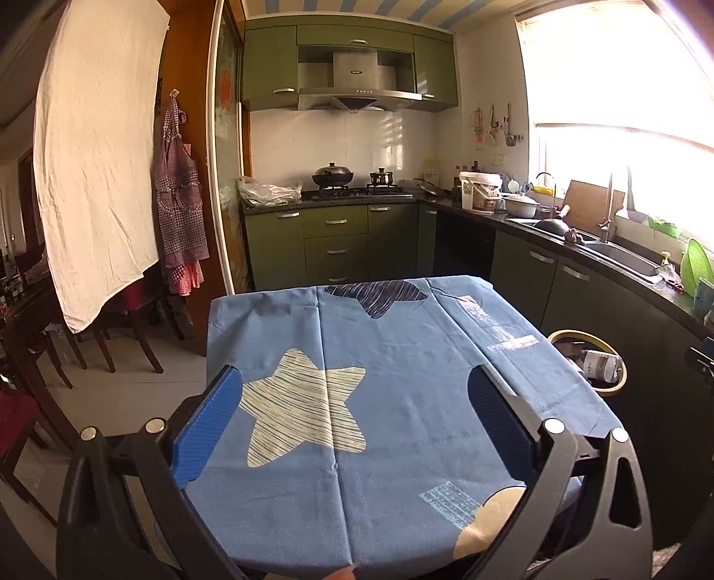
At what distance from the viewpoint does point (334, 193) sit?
80.32 inches

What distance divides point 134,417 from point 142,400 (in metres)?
0.13

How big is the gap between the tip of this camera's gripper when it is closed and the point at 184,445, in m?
0.09

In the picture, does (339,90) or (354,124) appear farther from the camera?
(354,124)

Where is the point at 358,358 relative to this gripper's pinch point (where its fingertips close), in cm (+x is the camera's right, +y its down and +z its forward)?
(0.7, 7.2, 30.9)

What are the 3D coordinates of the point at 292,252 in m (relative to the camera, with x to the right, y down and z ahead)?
(-0.447, -0.288, 1.945)

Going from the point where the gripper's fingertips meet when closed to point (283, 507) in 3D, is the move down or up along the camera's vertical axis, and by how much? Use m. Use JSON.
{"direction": "down", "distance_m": 0.185}

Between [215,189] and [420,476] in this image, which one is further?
[215,189]

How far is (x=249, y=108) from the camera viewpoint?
1.77 metres

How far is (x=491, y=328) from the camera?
0.50 m

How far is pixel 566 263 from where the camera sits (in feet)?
2.58

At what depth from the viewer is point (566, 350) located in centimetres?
49.4

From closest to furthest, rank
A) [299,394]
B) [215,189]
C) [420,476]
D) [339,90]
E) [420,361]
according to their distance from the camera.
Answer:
[420,476]
[299,394]
[420,361]
[215,189]
[339,90]

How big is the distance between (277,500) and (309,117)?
2.52 m

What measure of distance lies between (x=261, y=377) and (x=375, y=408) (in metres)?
0.18

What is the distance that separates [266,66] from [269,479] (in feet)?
7.60

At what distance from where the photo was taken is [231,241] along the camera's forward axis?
1.47 meters

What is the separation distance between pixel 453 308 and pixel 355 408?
0.34 m

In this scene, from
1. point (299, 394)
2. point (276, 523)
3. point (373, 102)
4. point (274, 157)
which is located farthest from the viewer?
point (274, 157)

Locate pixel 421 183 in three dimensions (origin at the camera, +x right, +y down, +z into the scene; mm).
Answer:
(565, -915, 2135)

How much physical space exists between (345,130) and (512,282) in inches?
74.85

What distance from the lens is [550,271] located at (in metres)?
0.87

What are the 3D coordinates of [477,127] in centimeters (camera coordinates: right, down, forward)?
(100.8, -135.2, 178.9)

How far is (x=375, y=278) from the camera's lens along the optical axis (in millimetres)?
2177

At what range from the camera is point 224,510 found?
7.68 inches

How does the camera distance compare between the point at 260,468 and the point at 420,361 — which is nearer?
the point at 260,468

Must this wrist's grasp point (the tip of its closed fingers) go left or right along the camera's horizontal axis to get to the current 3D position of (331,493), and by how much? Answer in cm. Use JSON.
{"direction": "left", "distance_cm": 2.4}
